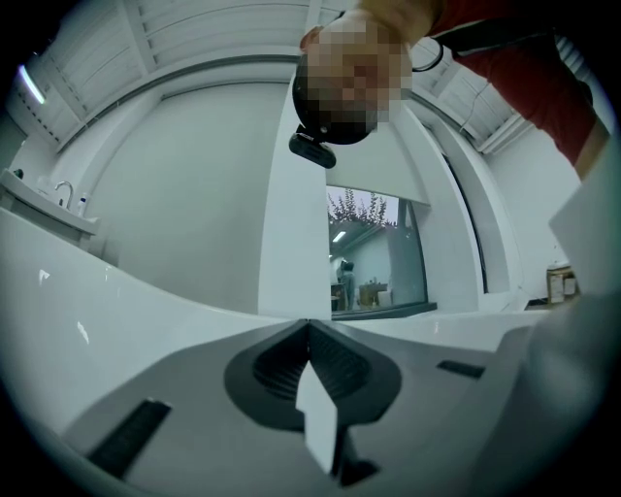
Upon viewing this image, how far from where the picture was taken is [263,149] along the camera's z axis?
2.409 feet

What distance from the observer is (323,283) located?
0.432m

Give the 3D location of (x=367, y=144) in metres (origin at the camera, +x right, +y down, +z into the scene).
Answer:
(0.408, -0.770, 0.898)

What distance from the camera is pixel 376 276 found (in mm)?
975

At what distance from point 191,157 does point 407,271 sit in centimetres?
164.7

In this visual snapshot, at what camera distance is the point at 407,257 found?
1.018m

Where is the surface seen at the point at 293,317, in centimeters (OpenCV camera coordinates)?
(-5.1, 19.5, 39.0)

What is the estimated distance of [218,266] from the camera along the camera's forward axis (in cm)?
55.0

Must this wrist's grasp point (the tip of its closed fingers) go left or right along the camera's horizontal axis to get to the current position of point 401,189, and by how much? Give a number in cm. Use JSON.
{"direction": "right", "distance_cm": 58.2}

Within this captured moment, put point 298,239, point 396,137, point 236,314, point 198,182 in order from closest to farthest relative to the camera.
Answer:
point 236,314
point 298,239
point 198,182
point 396,137

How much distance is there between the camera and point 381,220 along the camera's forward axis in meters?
1.097

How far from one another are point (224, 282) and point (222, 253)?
12.3 centimetres

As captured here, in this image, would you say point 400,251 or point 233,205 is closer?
point 233,205

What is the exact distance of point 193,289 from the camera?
0.505 metres

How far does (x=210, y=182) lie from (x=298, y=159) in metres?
0.477

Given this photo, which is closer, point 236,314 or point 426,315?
point 236,314

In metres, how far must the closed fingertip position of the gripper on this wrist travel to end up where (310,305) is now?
0.319

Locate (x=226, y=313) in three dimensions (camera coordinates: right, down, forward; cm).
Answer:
(-21.5, 16.2, 32.4)

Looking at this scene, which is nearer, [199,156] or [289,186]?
[289,186]

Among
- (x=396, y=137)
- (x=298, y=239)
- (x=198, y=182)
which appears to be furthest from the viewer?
(x=396, y=137)

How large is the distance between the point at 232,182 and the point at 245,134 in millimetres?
410

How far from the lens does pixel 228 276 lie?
0.549 m

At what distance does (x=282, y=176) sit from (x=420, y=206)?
105.6 cm

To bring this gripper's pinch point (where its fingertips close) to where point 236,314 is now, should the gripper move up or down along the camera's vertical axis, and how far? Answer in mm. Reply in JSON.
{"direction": "down", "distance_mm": 113}

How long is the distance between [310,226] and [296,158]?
0.308m

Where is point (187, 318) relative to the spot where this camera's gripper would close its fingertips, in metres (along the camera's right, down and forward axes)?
(-0.330, 0.128, 0.183)

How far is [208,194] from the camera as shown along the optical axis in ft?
2.010
